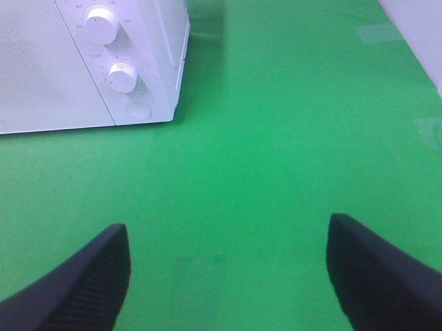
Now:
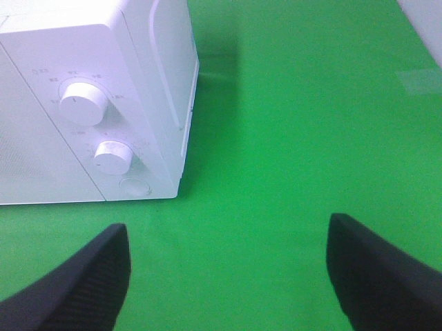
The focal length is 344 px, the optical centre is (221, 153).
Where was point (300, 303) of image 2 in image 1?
[270, 185]
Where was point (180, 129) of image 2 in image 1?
[174, 67]
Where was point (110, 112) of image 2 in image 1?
[121, 35]
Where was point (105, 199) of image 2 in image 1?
[115, 124]
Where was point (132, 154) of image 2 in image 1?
[137, 75]
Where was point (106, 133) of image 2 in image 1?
[117, 56]
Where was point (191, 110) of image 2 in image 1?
[184, 59]
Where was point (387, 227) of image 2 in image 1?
[340, 135]
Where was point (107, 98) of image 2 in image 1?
[119, 22]
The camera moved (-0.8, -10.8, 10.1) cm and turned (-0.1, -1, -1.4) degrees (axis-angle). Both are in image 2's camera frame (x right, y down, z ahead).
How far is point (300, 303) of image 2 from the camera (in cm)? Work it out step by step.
In image 1: (270, 185)
Lens distortion: small
Without the rotation = (270, 185) rotated by (0.1, 1, 1.4) degrees = (275, 186)
Shift in y = 186 − 303 = -117 px
Pixels from centre = 186 − 153 = 33 px
Depth = (focal length × move down − pixels from centre × move ahead) ÷ shift = (344 × (-10.8) − 33 × 10.1) ÷ (-117) = (-3715.2 − 333.3) ÷ (-117) = -4048.5 ÷ (-117) = 34.6 cm
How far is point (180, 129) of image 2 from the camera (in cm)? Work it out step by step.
In image 1: (174, 67)
Lens distortion: small
Without the rotation = (174, 67) rotated by (0.1, 1, 1.4) degrees = (182, 66)
Shift in y = 66 − 129 = -63 px
Pixels from centre = 66 − 153 = -87 px
Depth = (focal length × move down − pixels from centre × move ahead) ÷ shift = (344 × (-10.8) − (-87) × 10.1) ÷ (-63) = (-3715.2 − (-878.7)) ÷ (-63) = -2836.5 ÷ (-63) = 45.0 cm
